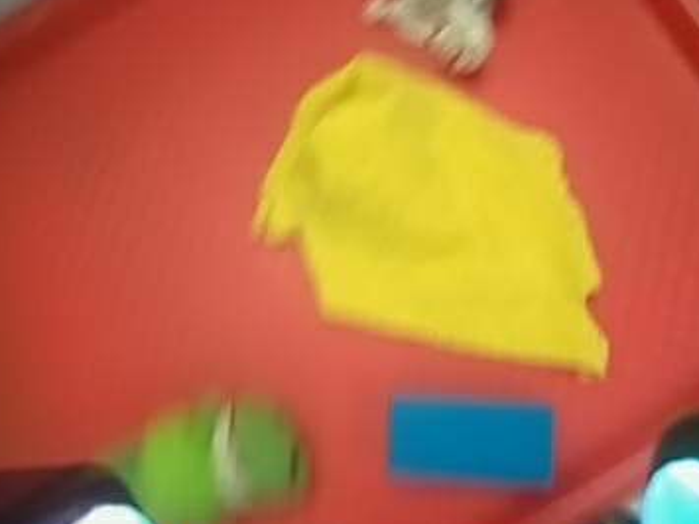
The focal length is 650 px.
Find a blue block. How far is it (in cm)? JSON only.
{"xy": [473, 440], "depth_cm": 26.4}
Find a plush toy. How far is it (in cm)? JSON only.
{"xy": [213, 463], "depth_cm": 25.6}
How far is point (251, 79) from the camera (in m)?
0.303
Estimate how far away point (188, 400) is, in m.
0.284
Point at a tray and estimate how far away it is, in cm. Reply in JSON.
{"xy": [30, 219], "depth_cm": 29.9}
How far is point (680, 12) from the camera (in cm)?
28.4
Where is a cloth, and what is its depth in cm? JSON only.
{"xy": [432, 219], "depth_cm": 28.1}
